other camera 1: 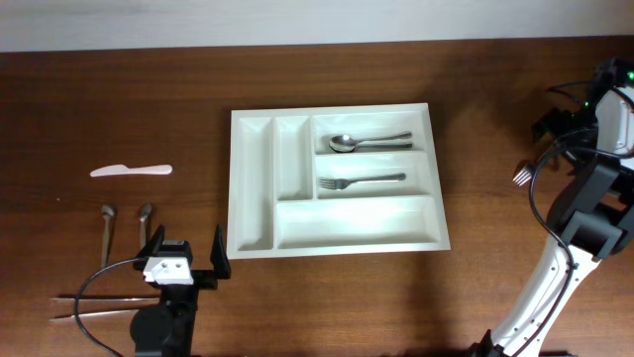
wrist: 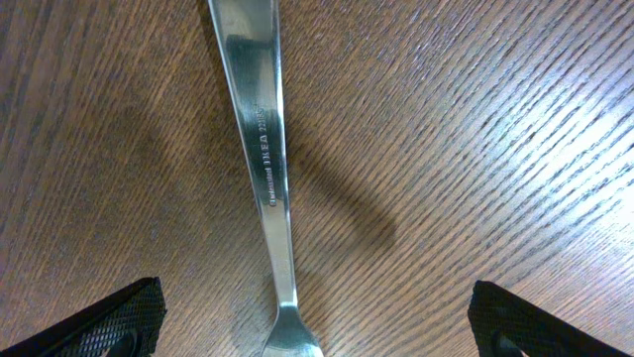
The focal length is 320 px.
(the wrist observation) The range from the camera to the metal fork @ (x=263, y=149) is 10 centimeters.
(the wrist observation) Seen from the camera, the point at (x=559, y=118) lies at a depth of 10 centimeters.
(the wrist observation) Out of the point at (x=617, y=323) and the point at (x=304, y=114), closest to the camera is the point at (x=304, y=114).
